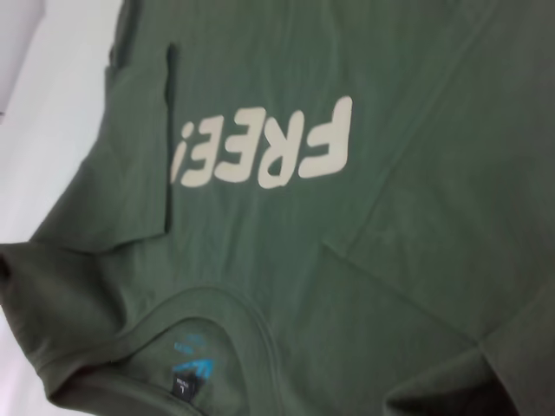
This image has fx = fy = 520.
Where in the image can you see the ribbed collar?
(217, 302)
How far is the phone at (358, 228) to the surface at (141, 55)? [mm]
phone not found
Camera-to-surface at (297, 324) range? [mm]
284 millimetres
